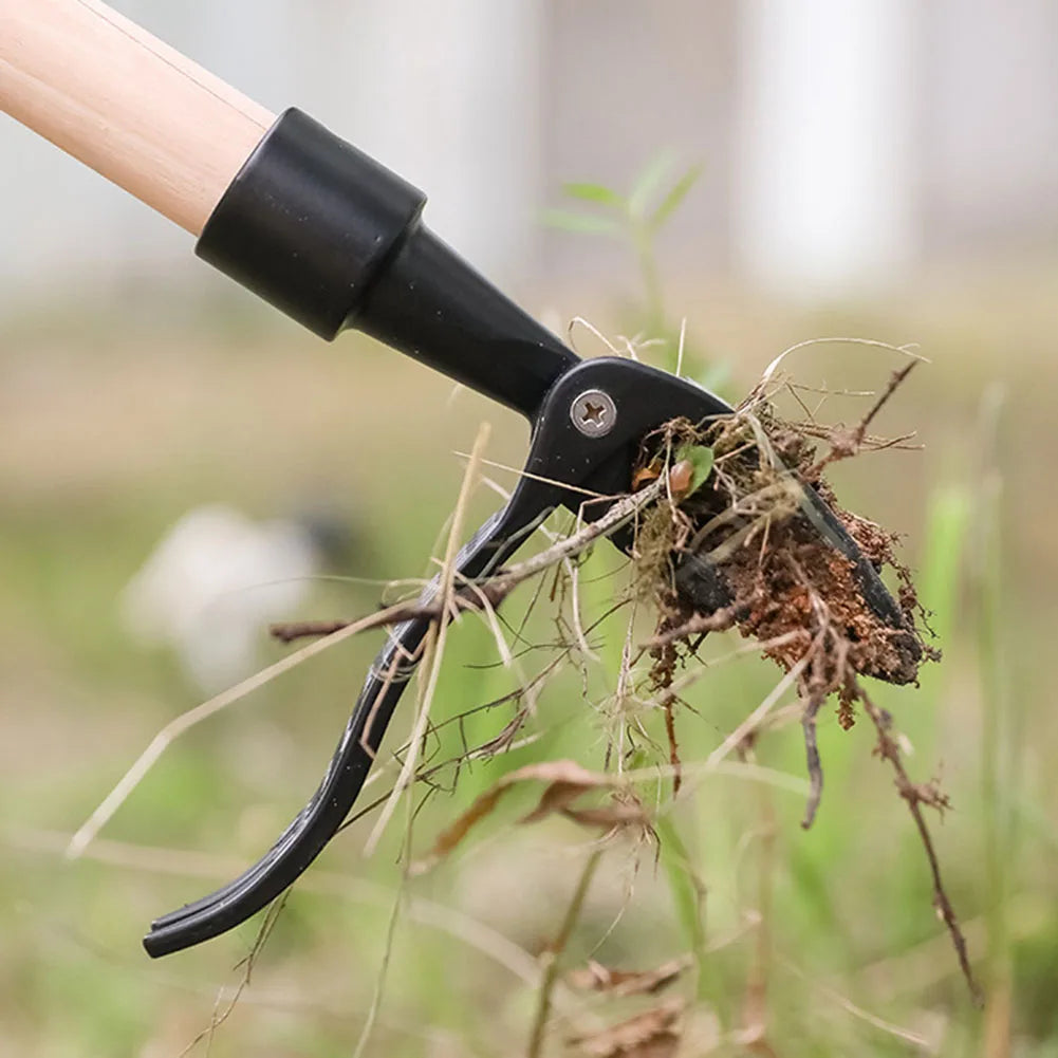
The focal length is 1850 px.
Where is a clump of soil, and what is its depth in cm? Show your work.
Pixel: (778, 561)
Edge pixels: (654, 440), (914, 682)
Size in the image = √((914 - 654)² + (682 - 440)²) = 355 px
True size ≈ 7.4 cm
Distance = focal length × true size / size in the image = 1850 × 7.4 / 355 = 38.6 cm
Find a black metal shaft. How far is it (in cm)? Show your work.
Pixel: (370, 264)
Edge pixels: (237, 175), (552, 382)
Size in the image = √((552 - 237)² + (382 - 175)²) = 377 px
True size ≈ 7.8 cm
Distance = focal length × true size / size in the image = 1850 × 7.8 / 377 = 38.3 cm
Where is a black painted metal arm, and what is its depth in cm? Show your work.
Pixel: (350, 746)
Edge pixels: (168, 953), (541, 487)
Size in the image = √((541 - 168)² + (953 - 487)²) = 597 px
True size ≈ 12.3 cm
Distance = focal length × true size / size in the image = 1850 × 12.3 / 597 = 38.1 cm
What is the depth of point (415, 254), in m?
0.384
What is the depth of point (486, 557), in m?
0.388
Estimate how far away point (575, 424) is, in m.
0.390
